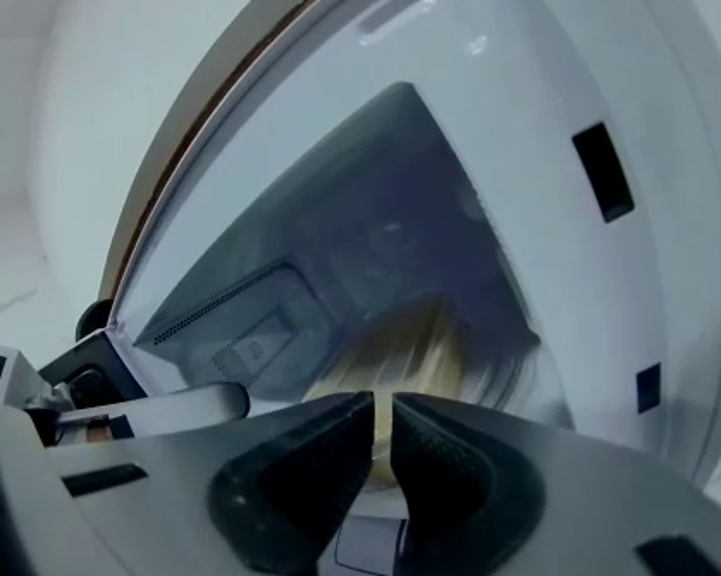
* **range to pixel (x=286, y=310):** 40 cm
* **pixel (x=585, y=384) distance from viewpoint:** 7 cm
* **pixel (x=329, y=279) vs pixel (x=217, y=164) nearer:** pixel (x=217, y=164)
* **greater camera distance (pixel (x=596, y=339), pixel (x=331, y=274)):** pixel (x=331, y=274)
